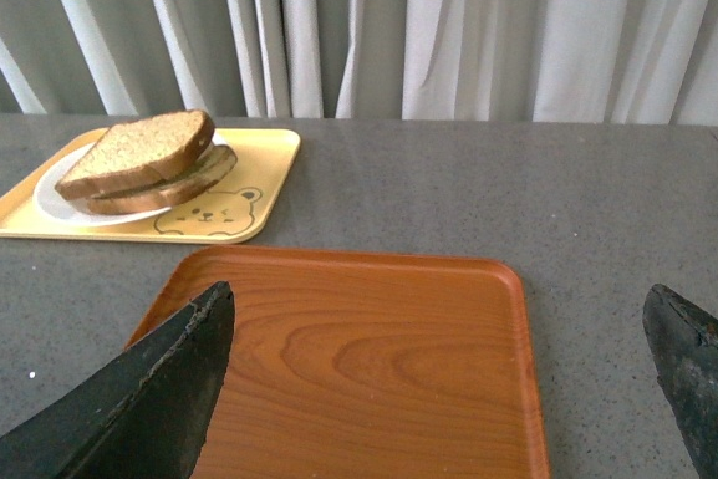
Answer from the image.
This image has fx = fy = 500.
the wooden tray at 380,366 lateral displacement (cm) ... 2 to the left
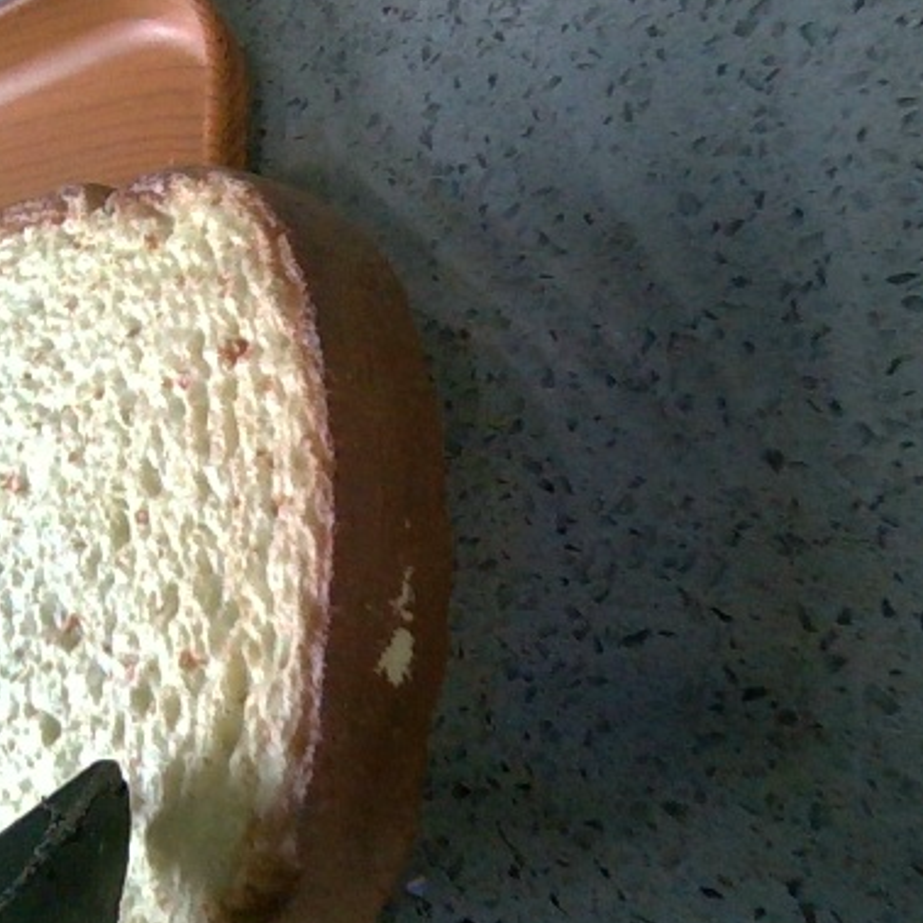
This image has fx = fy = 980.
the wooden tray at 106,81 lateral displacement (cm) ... 7 to the left
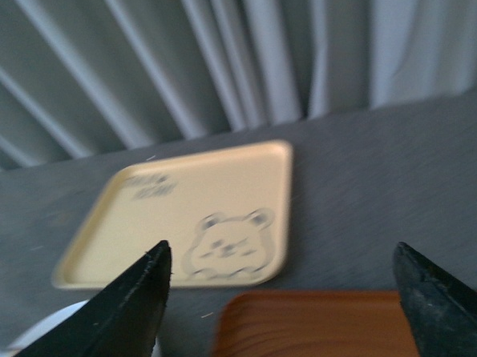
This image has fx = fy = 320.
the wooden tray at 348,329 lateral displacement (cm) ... 7 to the right
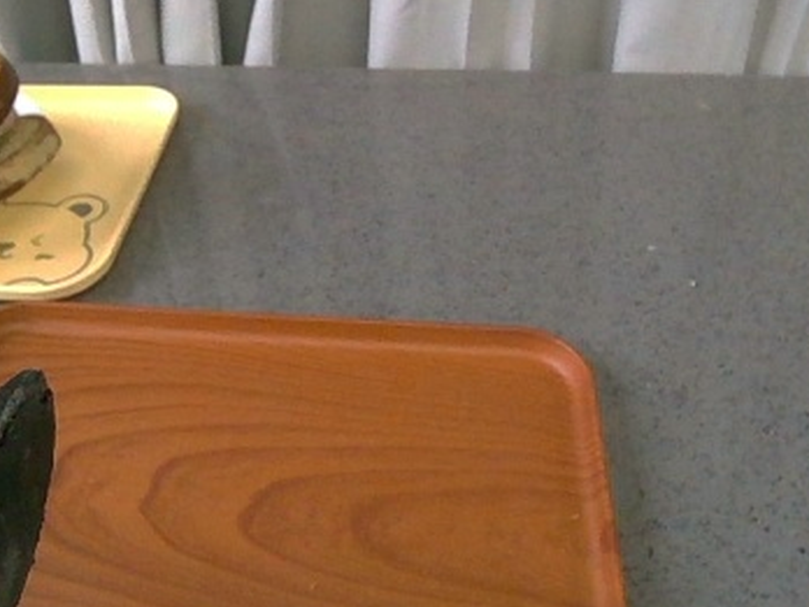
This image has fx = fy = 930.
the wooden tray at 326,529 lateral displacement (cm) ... 2 to the left
